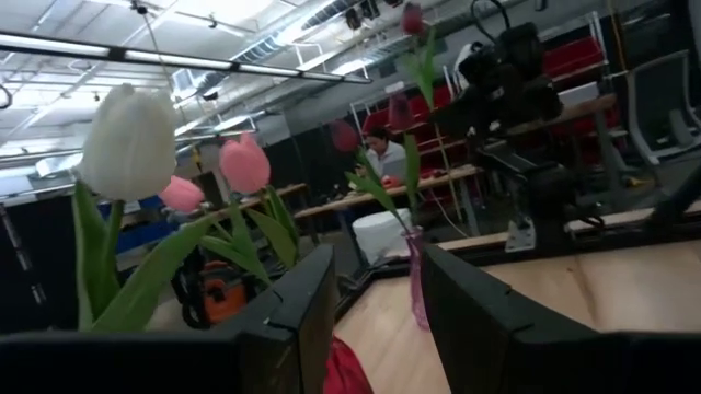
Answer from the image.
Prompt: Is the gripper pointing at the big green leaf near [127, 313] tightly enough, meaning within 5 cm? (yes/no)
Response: No

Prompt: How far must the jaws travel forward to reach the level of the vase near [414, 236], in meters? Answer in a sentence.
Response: The forward distance from the fingertips along the gripper's pointing direction to the vase near [414, 236] is 0.372 m.

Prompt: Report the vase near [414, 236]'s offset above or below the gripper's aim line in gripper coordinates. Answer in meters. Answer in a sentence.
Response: The TCP, moving up or down in the gripper's own frame to center on the vase near [414, 236], needs to go 0.171 m down.

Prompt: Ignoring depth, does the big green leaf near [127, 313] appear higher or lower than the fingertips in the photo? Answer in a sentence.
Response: The big green leaf near [127, 313] is lower in the photo.

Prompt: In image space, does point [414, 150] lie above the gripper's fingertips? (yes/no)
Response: Yes.

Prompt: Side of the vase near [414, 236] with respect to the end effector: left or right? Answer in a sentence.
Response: The lateral correction needed for the vase near [414, 236] is to the right.

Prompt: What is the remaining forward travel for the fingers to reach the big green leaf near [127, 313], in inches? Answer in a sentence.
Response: Along the gripper's pointing direction, the big green leaf near [127, 313] lies ahead of the fingertips by 0.8 in.

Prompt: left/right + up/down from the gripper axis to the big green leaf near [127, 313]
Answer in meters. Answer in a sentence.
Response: The in-plane displacement from the gripper axis to the big green leaf near [127, 313] amounts to 0.100 m left and 0.035 m down.

